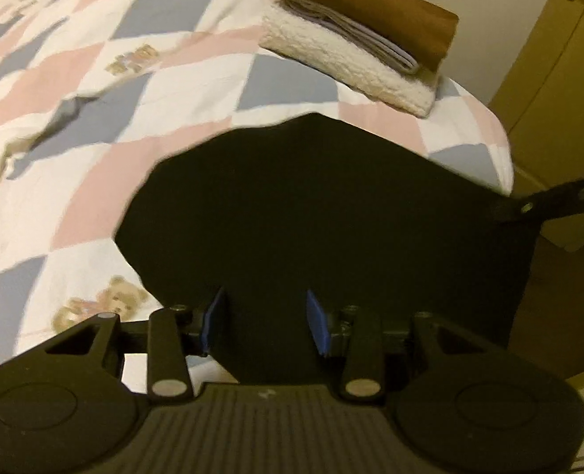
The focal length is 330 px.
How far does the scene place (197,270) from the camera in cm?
17.2

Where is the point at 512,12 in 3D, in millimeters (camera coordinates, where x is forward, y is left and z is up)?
(862, -902, 852)

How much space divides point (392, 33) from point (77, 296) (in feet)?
1.471

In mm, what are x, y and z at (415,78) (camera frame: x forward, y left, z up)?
(395, -173, 212)

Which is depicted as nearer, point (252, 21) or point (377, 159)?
point (377, 159)

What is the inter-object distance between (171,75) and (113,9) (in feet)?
0.700

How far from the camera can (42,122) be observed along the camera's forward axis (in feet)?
0.949

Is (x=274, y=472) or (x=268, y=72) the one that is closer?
(x=274, y=472)

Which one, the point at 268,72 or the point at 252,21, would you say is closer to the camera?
the point at 268,72

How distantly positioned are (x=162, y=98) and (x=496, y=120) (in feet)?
1.723

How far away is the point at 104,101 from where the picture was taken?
0.332 meters

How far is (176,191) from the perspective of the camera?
19.7cm

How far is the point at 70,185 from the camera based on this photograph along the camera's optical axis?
24.6 cm

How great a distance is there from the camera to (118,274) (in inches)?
8.47

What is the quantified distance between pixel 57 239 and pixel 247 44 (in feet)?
1.299

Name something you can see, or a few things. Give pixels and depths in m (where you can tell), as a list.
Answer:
- checked bedspread [105, 78]: 0.349 m
- black garment [318, 219]
- yellow door [574, 20]

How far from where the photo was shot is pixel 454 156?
361 millimetres

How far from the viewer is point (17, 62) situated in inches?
12.86
